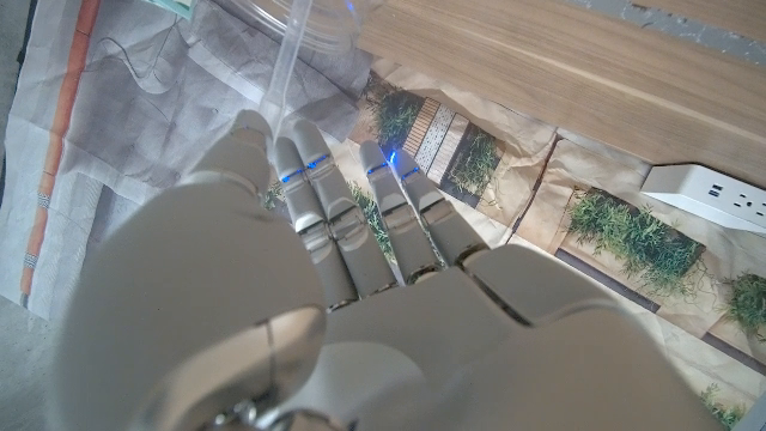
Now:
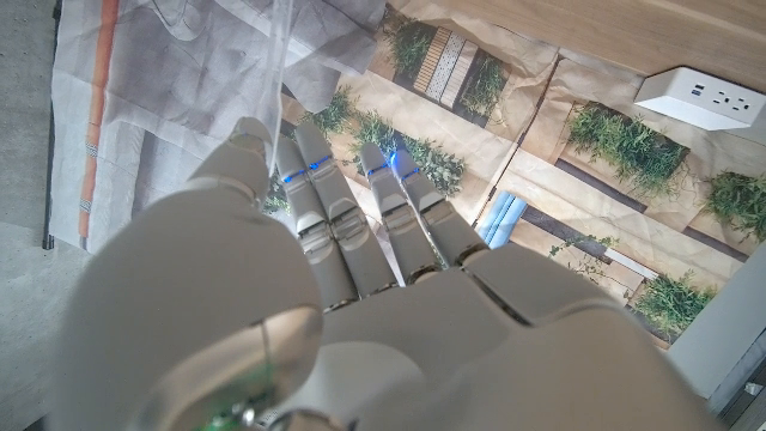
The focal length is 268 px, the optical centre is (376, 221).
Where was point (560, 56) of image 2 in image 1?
[558, 136]
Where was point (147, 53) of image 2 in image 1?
[113, 104]
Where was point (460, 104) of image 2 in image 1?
[448, 181]
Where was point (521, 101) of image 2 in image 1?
[516, 182]
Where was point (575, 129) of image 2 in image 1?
[576, 217]
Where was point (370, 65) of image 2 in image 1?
[351, 134]
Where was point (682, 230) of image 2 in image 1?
[702, 336]
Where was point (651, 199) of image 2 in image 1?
[664, 298]
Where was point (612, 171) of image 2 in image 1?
[619, 265]
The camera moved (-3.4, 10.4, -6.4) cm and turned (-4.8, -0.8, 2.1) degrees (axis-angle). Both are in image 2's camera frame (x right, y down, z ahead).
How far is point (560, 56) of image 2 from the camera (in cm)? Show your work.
Same point in image 1: (558, 136)
Lens distortion: small, but non-square pixels can throw off triangulation
Depth ≈ 51.4 cm
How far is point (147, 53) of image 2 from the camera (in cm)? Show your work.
Same point in image 1: (113, 104)
Lens distortion: small, but non-square pixels can throw off triangulation
Depth ≈ 64.2 cm
